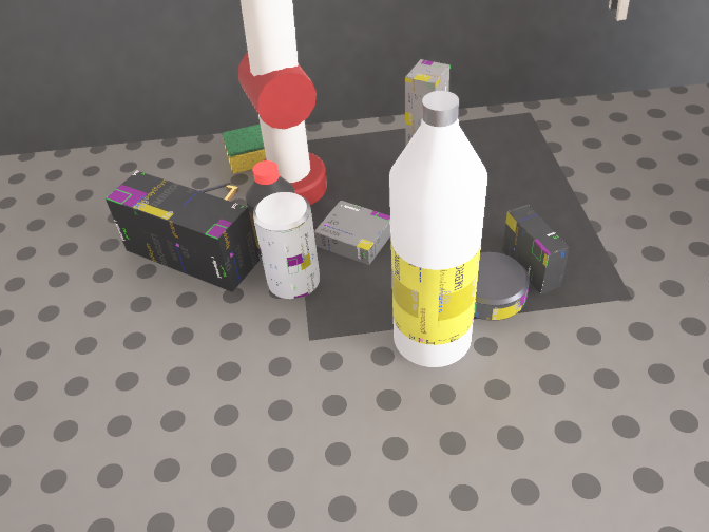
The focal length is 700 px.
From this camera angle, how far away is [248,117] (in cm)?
147.1

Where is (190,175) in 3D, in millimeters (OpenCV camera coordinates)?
(-247, -136, 1039)

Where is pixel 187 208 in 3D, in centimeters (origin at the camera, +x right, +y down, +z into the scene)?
(-20.3, -7.0, 84.0)

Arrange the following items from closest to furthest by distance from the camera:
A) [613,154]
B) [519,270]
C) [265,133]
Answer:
[519,270]
[265,133]
[613,154]

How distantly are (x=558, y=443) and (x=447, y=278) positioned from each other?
202 mm

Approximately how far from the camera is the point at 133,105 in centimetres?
142.5

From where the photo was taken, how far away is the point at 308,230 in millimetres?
789

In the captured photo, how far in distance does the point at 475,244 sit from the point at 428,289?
0.209 feet

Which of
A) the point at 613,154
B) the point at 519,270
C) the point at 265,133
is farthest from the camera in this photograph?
the point at 613,154

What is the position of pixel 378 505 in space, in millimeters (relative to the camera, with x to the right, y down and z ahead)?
(23, 227, 663)

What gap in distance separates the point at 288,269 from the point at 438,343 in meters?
0.196

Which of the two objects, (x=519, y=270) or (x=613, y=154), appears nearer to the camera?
(x=519, y=270)

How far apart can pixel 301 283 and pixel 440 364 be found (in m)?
0.191

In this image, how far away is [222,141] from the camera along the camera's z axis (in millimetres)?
1095

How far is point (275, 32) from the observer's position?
0.801m

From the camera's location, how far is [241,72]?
0.882 metres

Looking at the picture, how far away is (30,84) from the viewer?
137.3 cm

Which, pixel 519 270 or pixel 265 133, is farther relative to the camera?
pixel 265 133

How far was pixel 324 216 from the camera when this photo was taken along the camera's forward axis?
95.5 centimetres

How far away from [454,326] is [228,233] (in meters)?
0.286

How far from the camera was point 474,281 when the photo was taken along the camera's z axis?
2.301ft

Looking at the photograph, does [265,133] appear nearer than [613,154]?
Yes

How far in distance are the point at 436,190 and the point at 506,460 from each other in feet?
0.925
